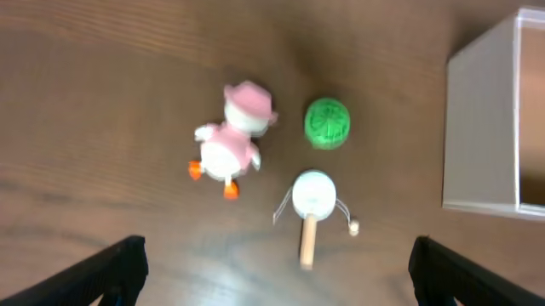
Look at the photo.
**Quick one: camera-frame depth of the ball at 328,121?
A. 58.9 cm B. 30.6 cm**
B

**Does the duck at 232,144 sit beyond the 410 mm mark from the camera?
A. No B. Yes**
A

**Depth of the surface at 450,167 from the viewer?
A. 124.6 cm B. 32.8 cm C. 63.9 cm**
B

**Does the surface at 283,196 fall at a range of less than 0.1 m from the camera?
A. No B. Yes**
A

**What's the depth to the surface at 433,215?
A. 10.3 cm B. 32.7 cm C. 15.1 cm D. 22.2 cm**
B

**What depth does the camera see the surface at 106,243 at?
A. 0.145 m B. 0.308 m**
B

